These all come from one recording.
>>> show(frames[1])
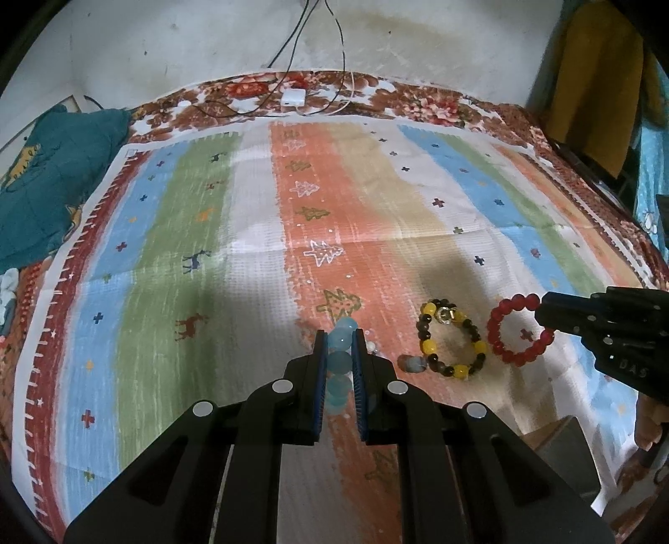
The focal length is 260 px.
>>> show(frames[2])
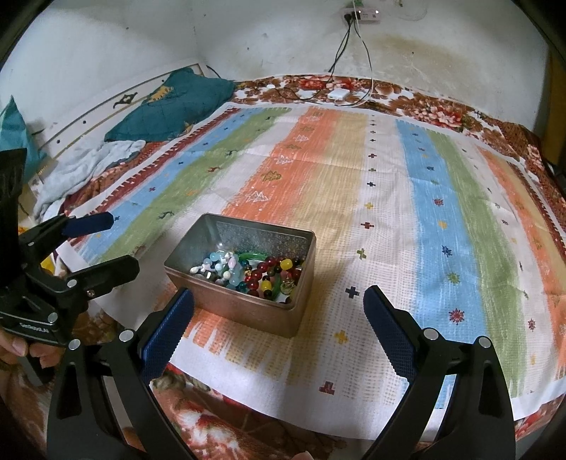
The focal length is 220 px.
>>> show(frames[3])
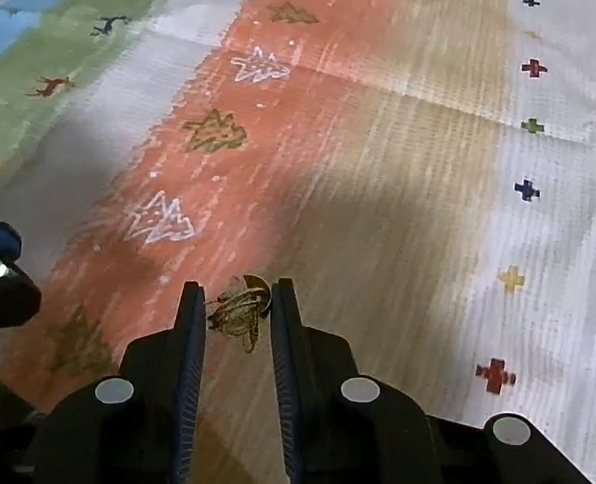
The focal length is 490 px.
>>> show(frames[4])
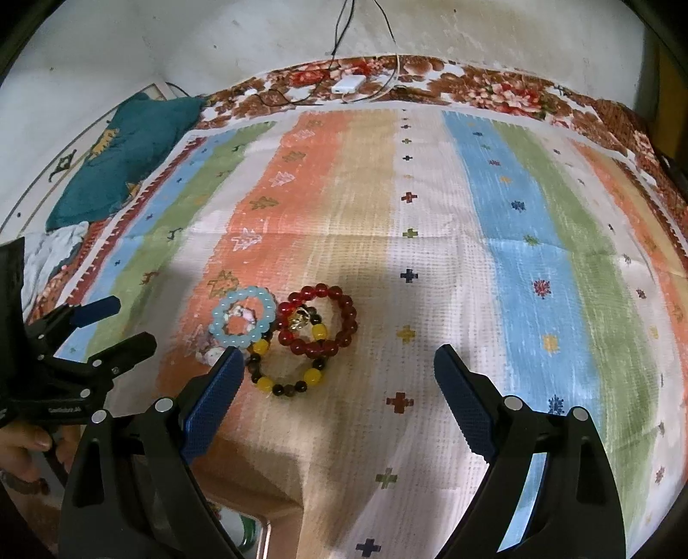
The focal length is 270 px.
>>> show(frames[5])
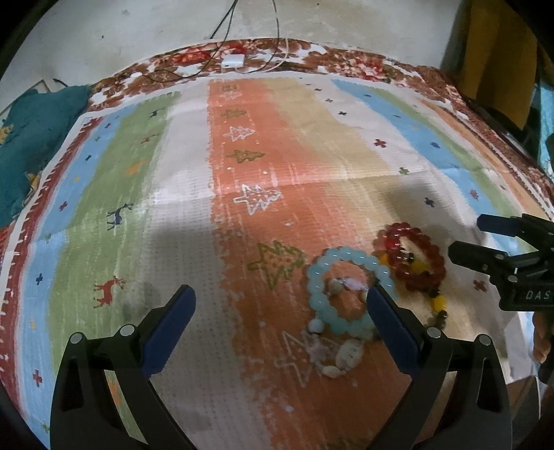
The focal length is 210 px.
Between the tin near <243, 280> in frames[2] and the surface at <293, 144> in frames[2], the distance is 385 millimetres.
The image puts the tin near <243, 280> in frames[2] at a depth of 244 millimetres.
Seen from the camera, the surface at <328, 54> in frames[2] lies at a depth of 793 millimetres.
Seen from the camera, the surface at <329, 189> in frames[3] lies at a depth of 271 millimetres.
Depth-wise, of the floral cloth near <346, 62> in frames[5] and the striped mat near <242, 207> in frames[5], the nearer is the striped mat.
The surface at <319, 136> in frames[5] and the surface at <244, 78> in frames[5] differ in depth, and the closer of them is the surface at <319, 136> in frames[5].
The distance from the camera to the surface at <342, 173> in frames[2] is 406 millimetres.
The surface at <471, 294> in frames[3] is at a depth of 236 millimetres.
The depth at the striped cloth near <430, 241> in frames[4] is 258 millimetres.
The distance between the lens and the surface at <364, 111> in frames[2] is 671 millimetres.
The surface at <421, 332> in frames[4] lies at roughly 206 millimetres from the camera.
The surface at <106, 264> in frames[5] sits 137 millimetres from the camera.
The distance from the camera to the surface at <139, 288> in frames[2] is 252 millimetres.
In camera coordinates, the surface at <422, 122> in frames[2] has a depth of 614 millimetres.
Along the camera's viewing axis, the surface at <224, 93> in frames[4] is 728 millimetres out.
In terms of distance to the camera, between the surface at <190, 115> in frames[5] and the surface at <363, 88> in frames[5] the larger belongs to the surface at <363, 88> in frames[5].
